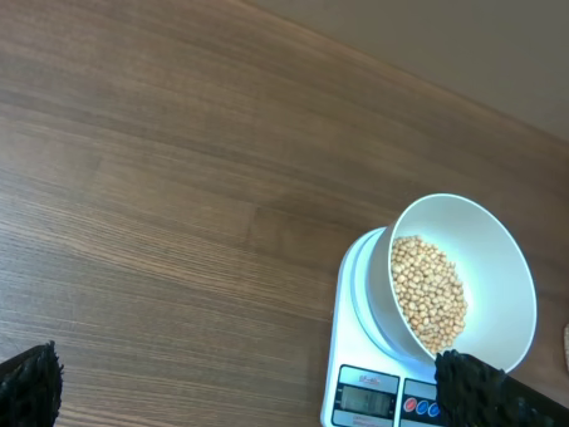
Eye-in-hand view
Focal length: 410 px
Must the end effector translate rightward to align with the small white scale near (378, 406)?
yes

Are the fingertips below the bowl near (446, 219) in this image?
Yes.

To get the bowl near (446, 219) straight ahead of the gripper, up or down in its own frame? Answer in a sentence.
Move the gripper down.

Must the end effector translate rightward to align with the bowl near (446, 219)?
yes

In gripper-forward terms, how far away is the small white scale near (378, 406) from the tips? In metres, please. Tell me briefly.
Around 0.20 m to go.

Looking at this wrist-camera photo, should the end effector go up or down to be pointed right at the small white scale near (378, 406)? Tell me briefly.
Direction: down.

